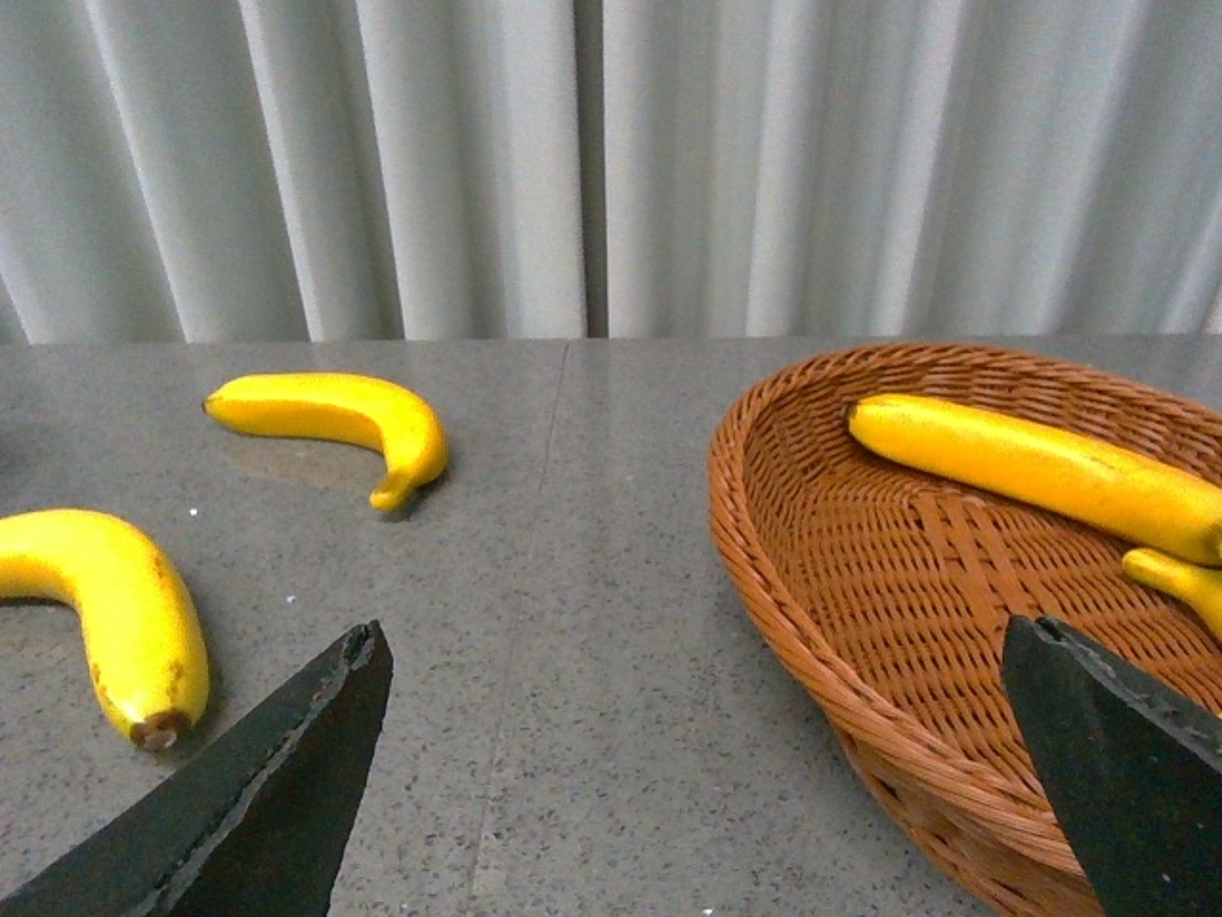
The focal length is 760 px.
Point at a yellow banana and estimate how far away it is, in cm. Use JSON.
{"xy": [1148, 501], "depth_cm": 32.9}
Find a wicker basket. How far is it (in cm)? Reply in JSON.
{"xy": [881, 574], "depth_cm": 33.9}
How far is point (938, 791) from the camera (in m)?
0.186
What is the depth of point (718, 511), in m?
0.295
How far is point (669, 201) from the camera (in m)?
0.612
